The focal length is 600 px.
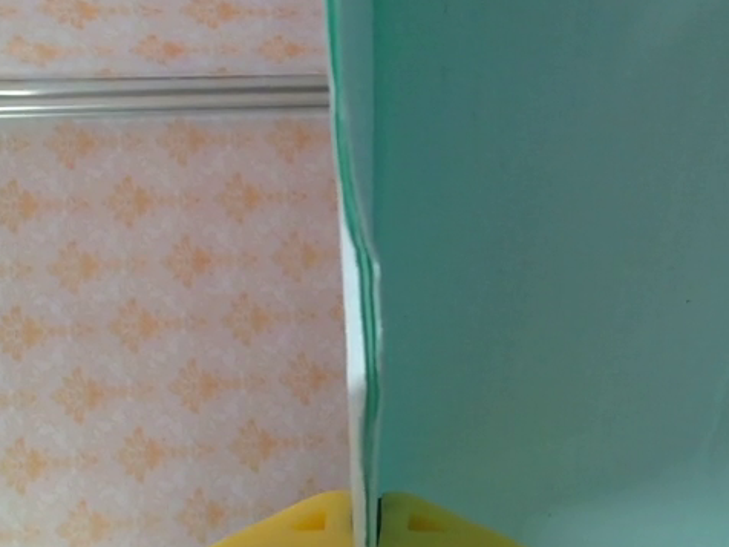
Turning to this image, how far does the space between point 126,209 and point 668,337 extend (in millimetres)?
677

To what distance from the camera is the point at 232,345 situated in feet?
2.23

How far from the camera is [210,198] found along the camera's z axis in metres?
0.70

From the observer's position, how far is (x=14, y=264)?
2.172 feet

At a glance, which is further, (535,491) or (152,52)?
(152,52)

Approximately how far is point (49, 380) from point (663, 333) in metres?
0.69

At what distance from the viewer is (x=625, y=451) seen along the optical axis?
9.8 cm

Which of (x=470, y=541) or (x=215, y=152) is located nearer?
(x=470, y=541)

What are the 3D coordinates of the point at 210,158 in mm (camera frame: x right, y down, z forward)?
(-179, -134, 707)

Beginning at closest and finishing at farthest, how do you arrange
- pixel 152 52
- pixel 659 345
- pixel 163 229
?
pixel 659 345, pixel 152 52, pixel 163 229

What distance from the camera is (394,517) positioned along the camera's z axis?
0.262ft

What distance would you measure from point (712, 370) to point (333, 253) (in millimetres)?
620

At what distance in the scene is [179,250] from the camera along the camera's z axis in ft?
2.25

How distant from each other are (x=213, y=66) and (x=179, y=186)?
0.453 feet

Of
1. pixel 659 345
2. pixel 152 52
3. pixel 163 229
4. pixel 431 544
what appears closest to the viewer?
pixel 431 544

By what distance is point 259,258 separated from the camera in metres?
0.70

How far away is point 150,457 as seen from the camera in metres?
0.65

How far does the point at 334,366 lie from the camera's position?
0.69 metres

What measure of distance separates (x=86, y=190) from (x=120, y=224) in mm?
54

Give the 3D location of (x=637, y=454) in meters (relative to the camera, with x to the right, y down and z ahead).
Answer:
(0.046, 0.030, 0.098)

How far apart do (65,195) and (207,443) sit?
1.055 feet

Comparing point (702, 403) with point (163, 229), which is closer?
point (702, 403)

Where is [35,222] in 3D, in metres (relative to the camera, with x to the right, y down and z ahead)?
(-0.366, -0.056, 0.671)
